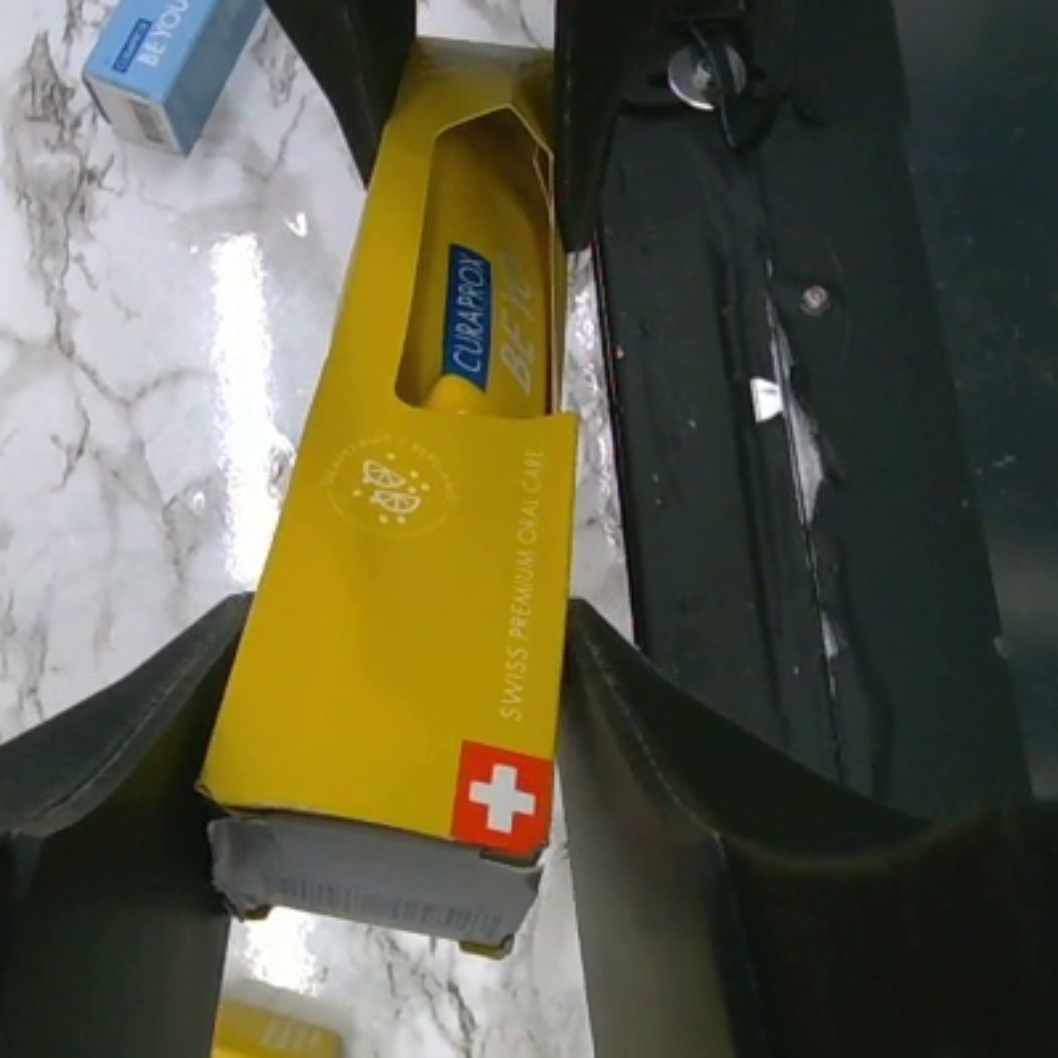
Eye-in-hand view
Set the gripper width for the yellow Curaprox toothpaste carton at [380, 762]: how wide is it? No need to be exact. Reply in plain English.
Around 34mm, I'd say.
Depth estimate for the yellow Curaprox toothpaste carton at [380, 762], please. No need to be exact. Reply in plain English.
Maybe 103mm.
